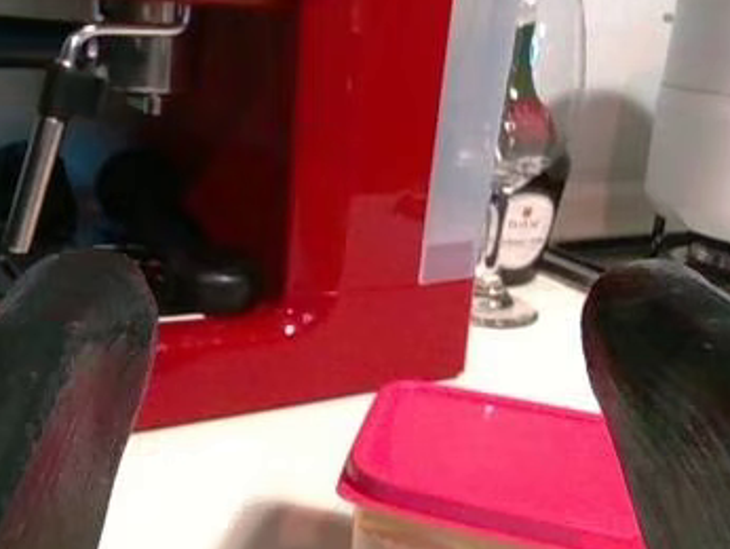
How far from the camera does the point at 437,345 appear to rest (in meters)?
0.434

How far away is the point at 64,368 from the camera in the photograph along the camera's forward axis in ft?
0.230

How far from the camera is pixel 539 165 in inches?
21.35

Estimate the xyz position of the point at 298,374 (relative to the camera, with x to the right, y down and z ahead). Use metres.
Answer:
(-0.032, 0.046, 0.390)

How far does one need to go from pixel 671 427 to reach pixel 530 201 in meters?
0.504

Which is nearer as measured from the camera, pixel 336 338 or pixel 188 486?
pixel 188 486

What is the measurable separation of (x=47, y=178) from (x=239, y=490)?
14.4 cm

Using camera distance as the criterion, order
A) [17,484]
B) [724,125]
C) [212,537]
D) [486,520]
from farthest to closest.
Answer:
[724,125] > [212,537] > [486,520] > [17,484]

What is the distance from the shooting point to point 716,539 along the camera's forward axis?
76 millimetres

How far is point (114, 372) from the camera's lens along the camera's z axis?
3.27 inches

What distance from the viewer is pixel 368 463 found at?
0.219 metres

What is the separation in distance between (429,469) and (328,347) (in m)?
0.178

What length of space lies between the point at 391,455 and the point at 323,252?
0.170 meters

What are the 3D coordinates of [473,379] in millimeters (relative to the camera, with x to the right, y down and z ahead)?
(55, 54, 453)

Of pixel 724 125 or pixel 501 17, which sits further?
pixel 724 125

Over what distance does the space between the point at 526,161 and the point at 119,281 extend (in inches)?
18.50

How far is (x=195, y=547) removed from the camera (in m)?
0.287

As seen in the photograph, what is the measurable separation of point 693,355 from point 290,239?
0.304m

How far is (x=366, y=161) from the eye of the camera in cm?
37.6

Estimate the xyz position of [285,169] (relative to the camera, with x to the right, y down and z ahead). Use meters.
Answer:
(-0.036, -0.046, 0.371)

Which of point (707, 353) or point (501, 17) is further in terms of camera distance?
point (501, 17)

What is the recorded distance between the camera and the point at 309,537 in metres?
0.302

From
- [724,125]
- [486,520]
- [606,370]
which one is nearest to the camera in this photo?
[606,370]
